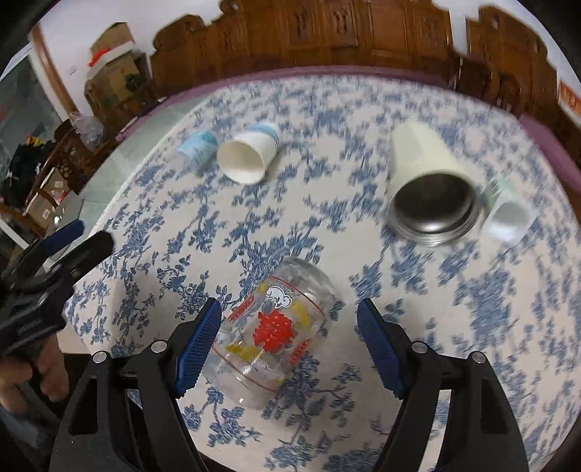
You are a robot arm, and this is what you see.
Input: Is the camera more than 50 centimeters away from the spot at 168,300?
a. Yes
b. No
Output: b.
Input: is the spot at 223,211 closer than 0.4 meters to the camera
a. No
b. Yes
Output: b.
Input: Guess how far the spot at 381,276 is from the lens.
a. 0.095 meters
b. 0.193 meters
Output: b.
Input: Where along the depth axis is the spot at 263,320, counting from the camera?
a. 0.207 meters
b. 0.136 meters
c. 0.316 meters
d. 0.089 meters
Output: b.
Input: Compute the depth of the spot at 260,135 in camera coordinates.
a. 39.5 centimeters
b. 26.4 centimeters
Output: b.
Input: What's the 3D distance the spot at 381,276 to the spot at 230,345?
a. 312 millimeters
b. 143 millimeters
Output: b.
